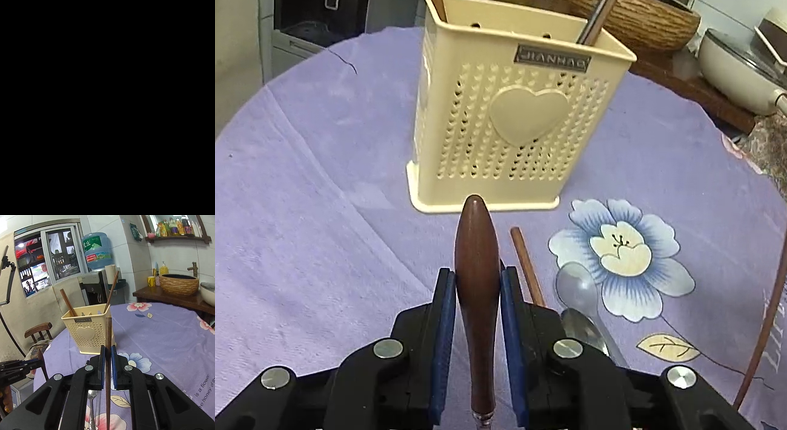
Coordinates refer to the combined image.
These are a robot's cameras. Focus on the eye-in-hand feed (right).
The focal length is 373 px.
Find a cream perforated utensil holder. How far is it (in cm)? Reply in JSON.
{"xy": [517, 114], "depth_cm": 24.7}
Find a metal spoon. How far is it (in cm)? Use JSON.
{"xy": [581, 296], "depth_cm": 25.4}
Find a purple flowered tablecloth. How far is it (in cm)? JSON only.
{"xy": [310, 198], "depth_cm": 27.6}
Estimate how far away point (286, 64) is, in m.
0.914
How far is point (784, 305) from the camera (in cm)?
28.9
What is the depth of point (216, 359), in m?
0.165
